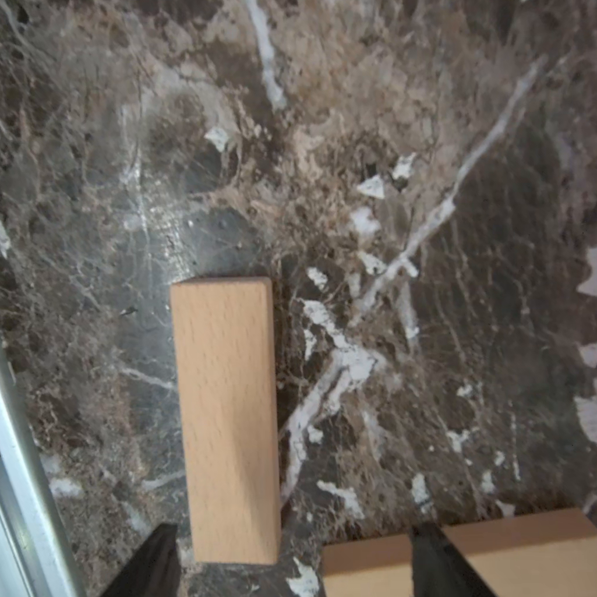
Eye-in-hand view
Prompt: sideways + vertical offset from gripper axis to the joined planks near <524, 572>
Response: The gripper should go 7.4 cm right and 3.6 cm down.

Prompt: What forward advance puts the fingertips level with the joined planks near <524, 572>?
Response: Close to 1.8 cm.

